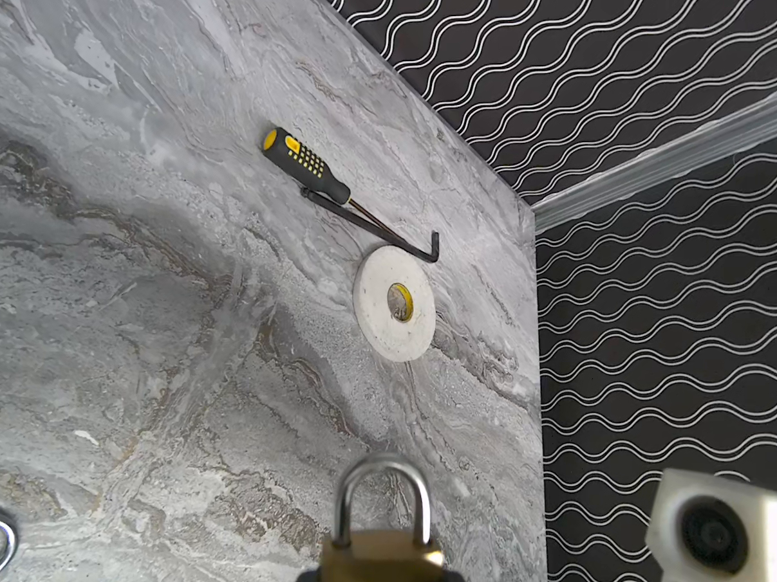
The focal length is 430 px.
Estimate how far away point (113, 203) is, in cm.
29.7
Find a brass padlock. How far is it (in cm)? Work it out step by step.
Pixel: (379, 566)
Endpoints: (320, 564), (442, 564)
Size in the image = 442 - 320 = 122 px
Actual size ≈ 2.2 cm
Depth = focal length × actual size / size in the image = 430 × 2.2 / 122 = 7.8 cm
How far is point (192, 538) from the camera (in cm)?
29.6
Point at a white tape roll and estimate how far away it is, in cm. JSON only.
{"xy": [392, 292], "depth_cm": 47.5}
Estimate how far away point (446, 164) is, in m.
0.604
